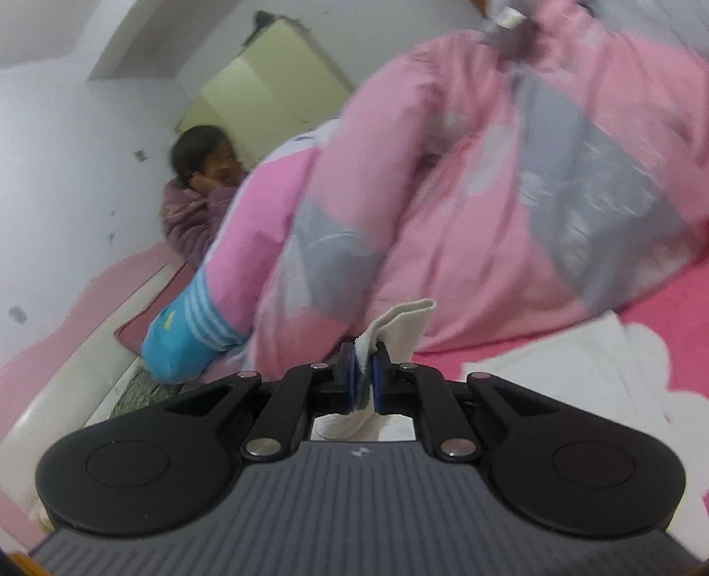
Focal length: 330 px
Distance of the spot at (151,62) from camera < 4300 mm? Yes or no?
Yes
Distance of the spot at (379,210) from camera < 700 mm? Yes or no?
Yes
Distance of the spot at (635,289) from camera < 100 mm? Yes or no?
No
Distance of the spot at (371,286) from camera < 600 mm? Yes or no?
Yes
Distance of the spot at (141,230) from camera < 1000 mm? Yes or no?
No
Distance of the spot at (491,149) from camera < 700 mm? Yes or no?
Yes
